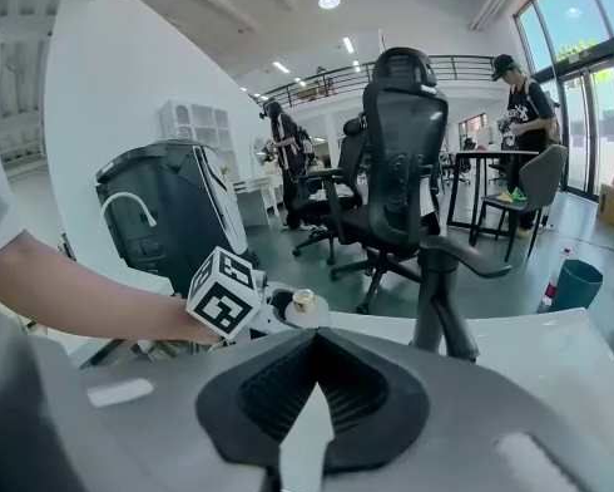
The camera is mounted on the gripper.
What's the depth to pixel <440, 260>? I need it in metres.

Approximately 0.158 m

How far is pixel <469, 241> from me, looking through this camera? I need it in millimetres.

Approximately 1182 mm

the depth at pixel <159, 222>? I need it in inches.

Approximately 29.0 in

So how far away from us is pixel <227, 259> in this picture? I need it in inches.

Approximately 9.1 in

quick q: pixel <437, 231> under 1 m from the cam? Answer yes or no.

Yes

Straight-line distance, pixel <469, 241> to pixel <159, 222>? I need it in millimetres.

Approximately 1988 mm

